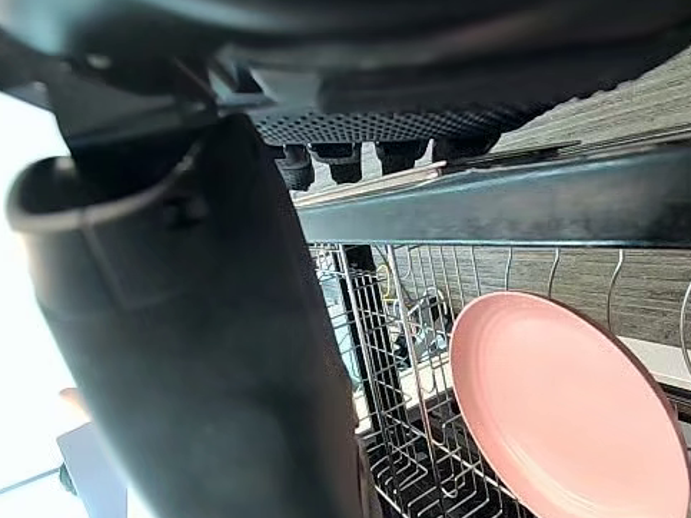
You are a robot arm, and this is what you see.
The camera's distance to pixel (572, 324) is greater than its distance to pixel (55, 77) by 22.8 cm.
Measured from the camera, pixel (372, 113) is 6.8 cm away.
From the lens, pixel (458, 379) is about 39.3 cm away.
Pixel (312, 118) has a depth from the camera of 7.1 cm.
The camera is separated from pixel (687, 501) by 23.7 cm.
